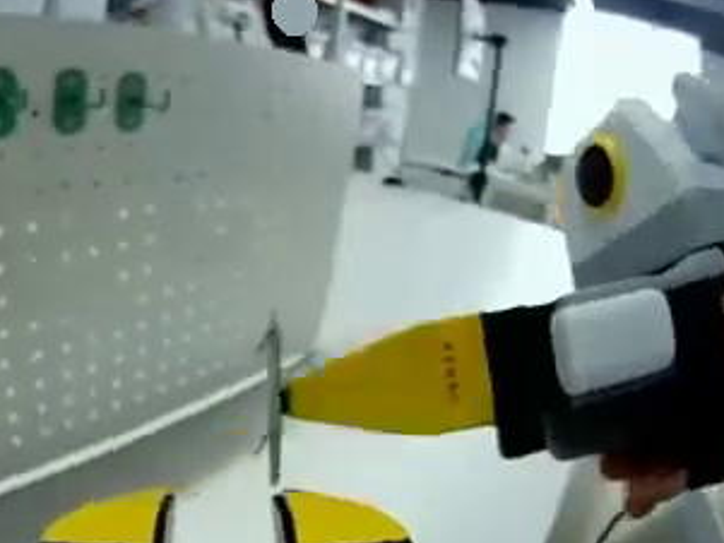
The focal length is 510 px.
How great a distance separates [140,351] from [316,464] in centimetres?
20.5

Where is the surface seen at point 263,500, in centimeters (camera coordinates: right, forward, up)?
(-7.8, 41.9, -20.5)

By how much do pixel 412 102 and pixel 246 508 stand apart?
5.270 metres

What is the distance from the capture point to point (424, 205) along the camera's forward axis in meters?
1.833

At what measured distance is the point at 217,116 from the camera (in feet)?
1.312

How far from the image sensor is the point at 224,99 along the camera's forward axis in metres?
0.399

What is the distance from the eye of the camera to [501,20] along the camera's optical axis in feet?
16.753

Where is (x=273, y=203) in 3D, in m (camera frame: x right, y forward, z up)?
(-0.088, 0.505, 0.069)

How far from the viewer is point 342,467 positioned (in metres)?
0.489

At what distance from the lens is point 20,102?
24.7cm

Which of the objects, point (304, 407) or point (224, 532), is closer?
point (304, 407)

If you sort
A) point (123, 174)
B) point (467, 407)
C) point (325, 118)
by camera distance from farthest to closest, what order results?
1. point (325, 118)
2. point (123, 174)
3. point (467, 407)

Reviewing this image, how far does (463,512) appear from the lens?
1.507 ft

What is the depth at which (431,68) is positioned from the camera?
5.127 m

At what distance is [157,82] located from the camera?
33.5 cm

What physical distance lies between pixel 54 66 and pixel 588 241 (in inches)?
12.15

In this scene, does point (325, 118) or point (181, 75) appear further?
point (325, 118)

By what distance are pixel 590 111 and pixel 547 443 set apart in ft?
18.232

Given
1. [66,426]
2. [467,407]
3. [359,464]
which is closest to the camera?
[467,407]

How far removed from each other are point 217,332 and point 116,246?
17.1 centimetres

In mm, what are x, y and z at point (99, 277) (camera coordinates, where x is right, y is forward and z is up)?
(-195, 349, -6)

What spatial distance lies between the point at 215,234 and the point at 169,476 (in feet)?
0.745

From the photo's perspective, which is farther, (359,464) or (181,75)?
(359,464)
